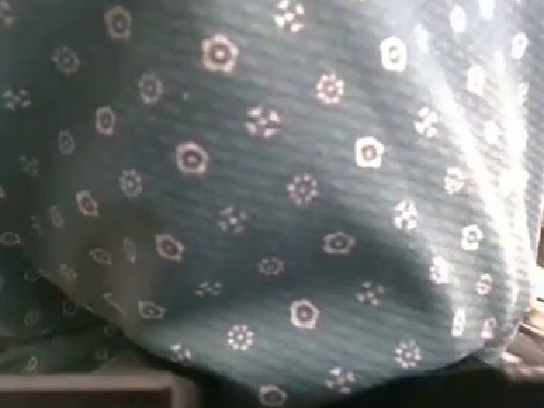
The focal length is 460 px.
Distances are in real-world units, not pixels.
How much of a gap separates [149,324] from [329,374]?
28 millimetres

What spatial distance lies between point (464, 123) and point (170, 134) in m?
0.05

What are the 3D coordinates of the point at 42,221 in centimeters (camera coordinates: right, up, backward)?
(-4.0, -0.3, -7.8)

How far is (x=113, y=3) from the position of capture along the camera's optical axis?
6.4 cm

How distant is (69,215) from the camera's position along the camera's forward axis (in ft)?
0.24

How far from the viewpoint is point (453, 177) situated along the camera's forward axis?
0.07 m

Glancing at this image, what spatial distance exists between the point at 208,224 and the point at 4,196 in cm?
3.8

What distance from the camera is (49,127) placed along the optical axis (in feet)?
0.24

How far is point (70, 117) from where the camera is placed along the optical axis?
71 mm

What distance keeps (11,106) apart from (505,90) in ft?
0.27

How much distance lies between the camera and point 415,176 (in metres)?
0.07

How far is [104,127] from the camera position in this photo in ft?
0.23

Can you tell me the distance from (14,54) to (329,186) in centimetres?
5.3

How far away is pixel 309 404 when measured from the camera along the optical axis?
6.8cm

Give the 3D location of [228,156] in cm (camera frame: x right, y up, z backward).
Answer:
(-0.6, 0.7, -6.6)

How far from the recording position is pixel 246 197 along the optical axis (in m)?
0.07

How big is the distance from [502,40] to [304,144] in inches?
1.59

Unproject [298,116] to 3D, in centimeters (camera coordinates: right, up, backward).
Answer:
(0.4, 1.3, -6.6)
